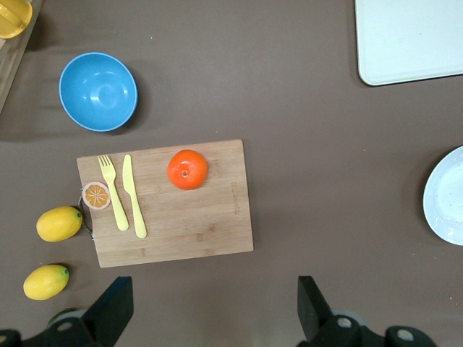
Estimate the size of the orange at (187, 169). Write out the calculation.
True span: about 7.2 cm
Edge pixels: (178, 186), (197, 152)
Span in the image = sqrt((197 - 178)^2 + (186 - 152)^2) = 39 px
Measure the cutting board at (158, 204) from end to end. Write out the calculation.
True span: about 32.3 cm
Edge pixels: (90, 212), (248, 195)
Span in the image = sqrt((248 - 90)^2 + (212 - 195)^2) = 159 px
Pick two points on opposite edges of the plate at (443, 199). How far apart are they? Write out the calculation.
True span: about 17.0 cm
Edge pixels: (443, 159), (443, 238)
Span in the image = 238 - 159 = 79 px
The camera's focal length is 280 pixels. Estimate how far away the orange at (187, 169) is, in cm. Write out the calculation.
Distance = focal length * true span / span in the image = 280 * 7.2 / 39 = 51.7 cm
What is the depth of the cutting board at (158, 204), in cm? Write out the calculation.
Distance = focal length * true span / span in the image = 280 * 32.3 / 159 = 56.9 cm
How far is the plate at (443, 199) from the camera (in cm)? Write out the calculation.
Distance = focal length * true span / span in the image = 280 * 17.0 / 79 = 60.3 cm
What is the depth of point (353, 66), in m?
0.55
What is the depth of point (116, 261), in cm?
59.2
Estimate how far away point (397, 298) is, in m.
0.64
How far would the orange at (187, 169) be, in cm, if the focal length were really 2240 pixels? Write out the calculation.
Distance = focal length * true span / span in the image = 2240 * 7.2 / 39 = 413.5 cm
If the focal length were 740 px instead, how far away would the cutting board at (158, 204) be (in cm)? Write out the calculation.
Distance = focal length * true span / span in the image = 740 * 32.3 / 159 = 150.3 cm
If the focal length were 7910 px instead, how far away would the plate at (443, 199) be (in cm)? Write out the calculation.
Distance = focal length * true span / span in the image = 7910 * 17.0 / 79 = 1702.2 cm
